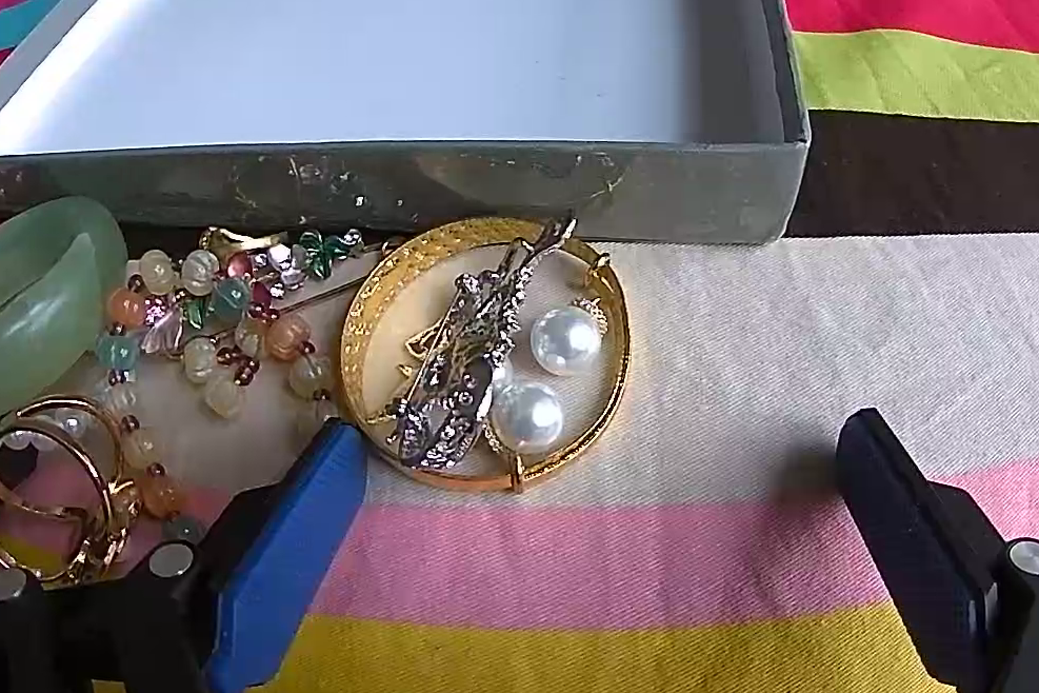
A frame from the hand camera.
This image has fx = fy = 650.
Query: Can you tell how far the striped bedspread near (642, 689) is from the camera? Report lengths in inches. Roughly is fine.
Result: 4 inches
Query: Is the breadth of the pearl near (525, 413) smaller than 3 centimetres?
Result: yes
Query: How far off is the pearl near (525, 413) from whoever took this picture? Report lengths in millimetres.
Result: 112 millimetres
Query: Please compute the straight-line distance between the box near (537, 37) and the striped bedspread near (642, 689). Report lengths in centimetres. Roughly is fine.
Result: 18 centimetres
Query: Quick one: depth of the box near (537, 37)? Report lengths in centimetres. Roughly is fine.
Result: 20 centimetres
